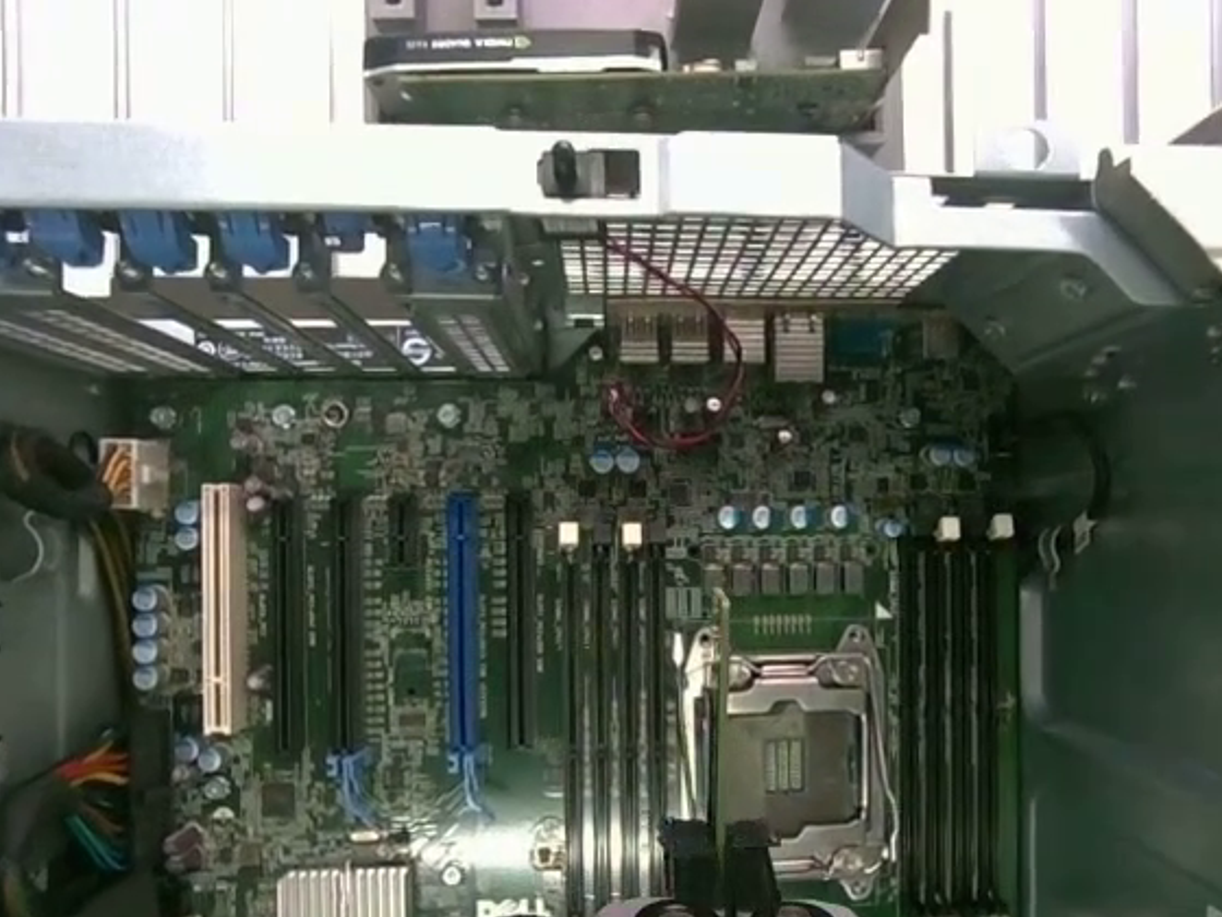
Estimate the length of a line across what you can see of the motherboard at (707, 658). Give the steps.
Real size: about 30.5 cm
Opposite edges: (172, 713), (1012, 627)
Size in the image = sqrt((1012 - 172)^2 + (713 - 627)^2) = 844 px
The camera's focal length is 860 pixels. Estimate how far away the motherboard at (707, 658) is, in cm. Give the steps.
Distance = focal length * real size / size in the image = 860 * 30.5 / 844 = 31.1 cm
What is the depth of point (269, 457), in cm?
30.5
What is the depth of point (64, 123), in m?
0.157
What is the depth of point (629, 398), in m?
0.313
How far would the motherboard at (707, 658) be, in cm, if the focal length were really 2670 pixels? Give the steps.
Distance = focal length * real size / size in the image = 2670 * 30.5 / 844 = 96.5 cm
